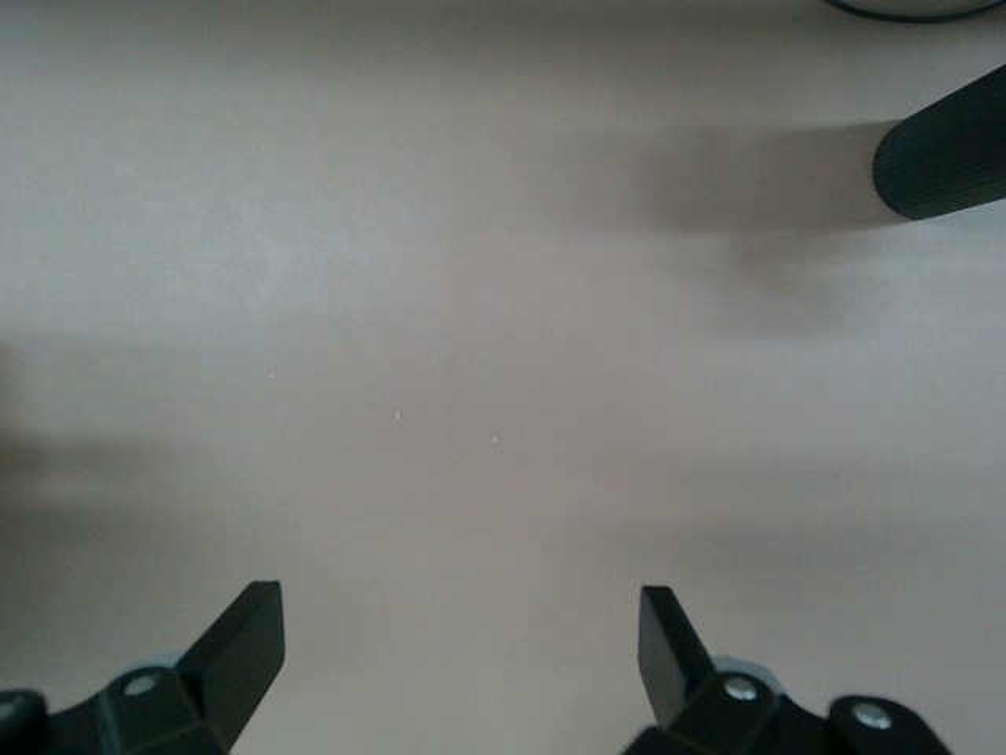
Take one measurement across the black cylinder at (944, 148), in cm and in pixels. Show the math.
Physical size ≈ 8.5 cm
Edges: (934, 105), (960, 208)
Apparent size = √((960 - 934)² + (208 - 105)²) = 106 px
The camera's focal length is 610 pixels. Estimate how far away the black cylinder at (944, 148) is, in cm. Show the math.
Depth = focal length × physical size / apparent size = 610 × 8.5 / 106 = 48.9 cm
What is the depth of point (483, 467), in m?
0.607
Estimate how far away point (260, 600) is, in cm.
13.9
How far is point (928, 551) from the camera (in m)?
0.603
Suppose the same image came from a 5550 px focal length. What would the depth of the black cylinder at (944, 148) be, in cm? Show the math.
Depth = focal length × physical size / apparent size = 5550 × 8.5 / 106 = 445.0 cm
